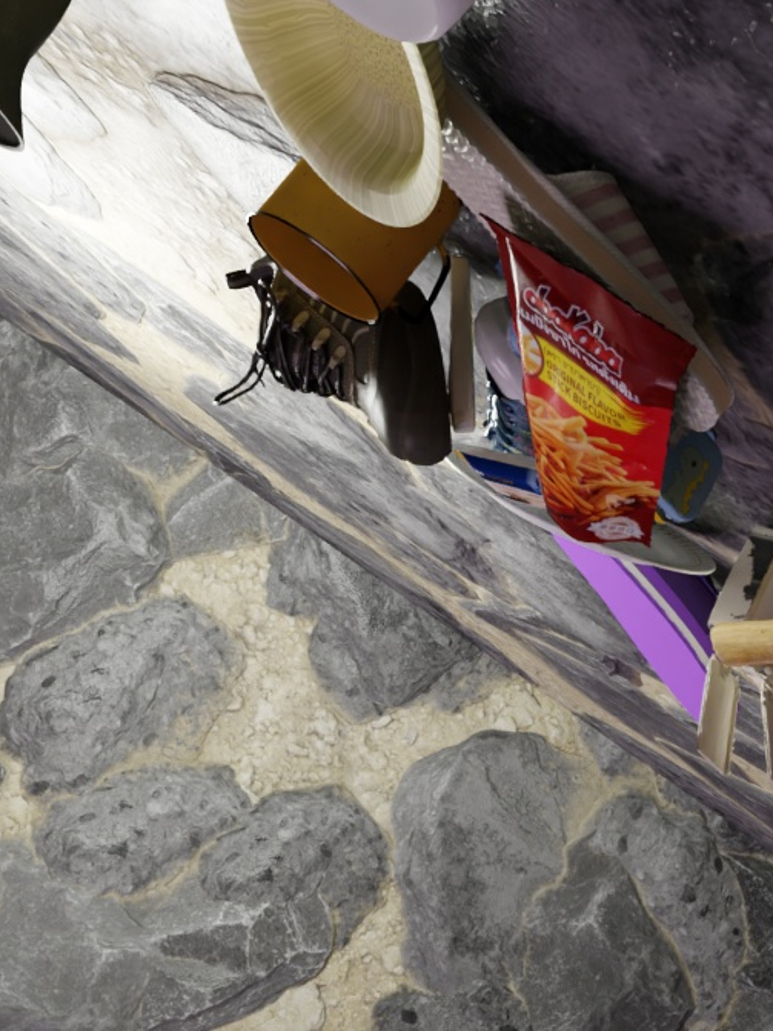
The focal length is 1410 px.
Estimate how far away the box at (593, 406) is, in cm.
93.2
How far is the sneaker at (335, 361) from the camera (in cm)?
95.8
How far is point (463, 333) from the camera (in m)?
0.956
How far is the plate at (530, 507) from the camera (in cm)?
115.5
